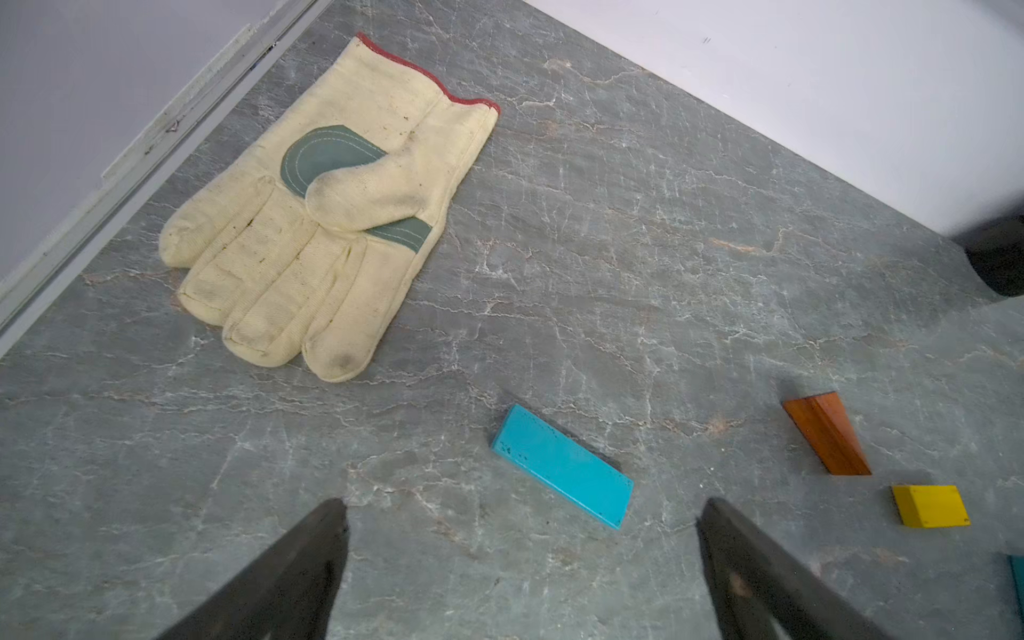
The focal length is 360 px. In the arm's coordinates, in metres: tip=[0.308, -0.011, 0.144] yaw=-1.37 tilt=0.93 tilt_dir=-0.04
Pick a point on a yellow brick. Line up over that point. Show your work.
Yellow brick: at (929, 508)
Spot straight below the gripper: (448, 503)
Gap right in the image ≈ 0.385 m
Gap up in the image ≈ -0.008 m
Image right, in the arm's axes = (cos(yaw), sin(yaw)) = (cos(-1.37), sin(-1.37)) = (0.199, -0.980)
Image up, in the arm's axes = (-sin(yaw), cos(yaw)) = (0.980, 0.199)
Move = gap right · image right + gap up · image up = 0.385 · (0.199, -0.980) + (-0.008) · (0.980, 0.199) = (0.069, -0.379) m
Goal = tip + move = (0.308, -0.011) + (0.069, -0.379) = (0.377, -0.390) m
Length of the move = √(0.069² + (-0.379)²) = 0.385 m
Lined up before moving (within 0.02 m)? 0.385 ≥ 0.02, so no
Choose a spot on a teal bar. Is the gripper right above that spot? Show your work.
Teal bar: at (528, 443)
Spot straight below the gripper: (448, 503)
Gap right in the image ≈ 0.044 m
Gap up in the image ≈ 0.031 m
Image right, in the arm's axes = (cos(yaw), sin(yaw)) = (cos(-1.37), sin(-1.37)) = (0.199, -0.980)
Image up, in the arm's axes = (-sin(yaw), cos(yaw)) = (0.980, 0.199)
Move = gap right · image right + gap up · image up = 0.044 · (0.199, -0.980) + 0.031 · (0.980, 0.199) = (0.039, -0.037) m
Goal = tip + move = (0.308, -0.011) + (0.039, -0.037) = (0.347, -0.048) m
Length of the move = √(0.039² + (-0.037)²) = 0.054 m
Lined up (within 0.02 m)? 0.054 ≥ 0.02, so no
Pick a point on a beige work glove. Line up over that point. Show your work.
Beige work glove: at (307, 236)
Spot straight below the gripper: (448, 503)
Gap right in the image ≈ -0.102 m
Gap up in the image ≈ 0.144 m
Image right, in the arm's axes = (cos(yaw), sin(yaw)) = (cos(-1.37), sin(-1.37)) = (0.199, -0.980)
Image up, in the arm's axes = (-sin(yaw), cos(yaw)) = (0.980, 0.199)
Move = gap right · image right + gap up · image up = -0.102 · (0.199, -0.980) + 0.144 · (0.980, 0.199) = (0.121, 0.129) m
Goal = tip + move = (0.308, -0.011) + (0.121, 0.129) = (0.429, 0.118) m
Length of the move = √(0.121² + 0.129²) = 0.177 m
Lined up before moving (within 0.02 m)? 0.177 ≥ 0.02, so no
